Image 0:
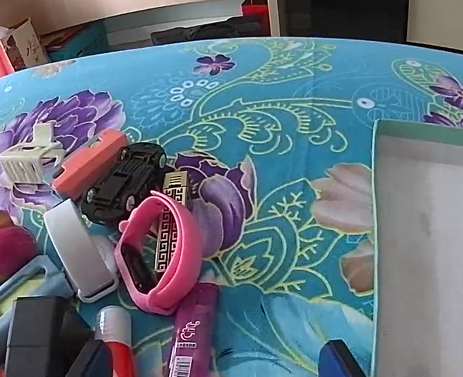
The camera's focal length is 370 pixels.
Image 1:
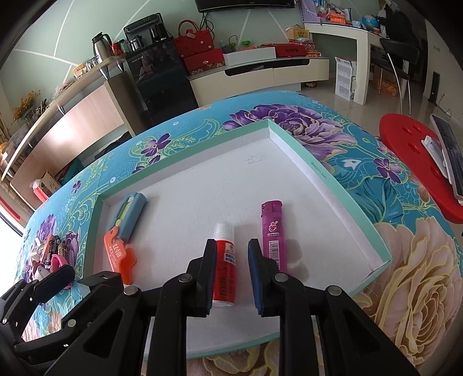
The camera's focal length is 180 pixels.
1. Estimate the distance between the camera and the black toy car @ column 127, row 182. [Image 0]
The depth is 23.2cm.
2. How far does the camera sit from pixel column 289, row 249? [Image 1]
About 14.6cm from the camera.
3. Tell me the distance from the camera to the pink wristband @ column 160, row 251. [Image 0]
Somewhere near 19.1cm.
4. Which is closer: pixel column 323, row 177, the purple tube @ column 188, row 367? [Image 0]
Should be the purple tube @ column 188, row 367.
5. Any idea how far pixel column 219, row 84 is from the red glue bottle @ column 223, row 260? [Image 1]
It's about 129.0cm.
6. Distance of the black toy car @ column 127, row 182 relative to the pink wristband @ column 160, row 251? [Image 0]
Roughly 6.3cm in a straight line.
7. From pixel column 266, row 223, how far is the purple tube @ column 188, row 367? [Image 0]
I get 10.1cm.
